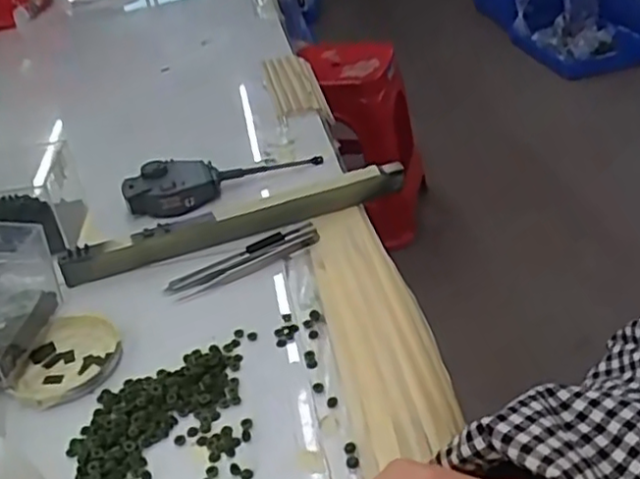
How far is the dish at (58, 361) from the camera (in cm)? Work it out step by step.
Edges: (103, 316), (35, 407)
True size: about 7.9 cm
Size in pixels = sqrt((103 - 35)^2 + (407 - 316)^2) = 114 px
Focal length: about 680 px
Distance = focal length * true size / size in pixels = 680 * 7.9 / 114 = 47.1 cm
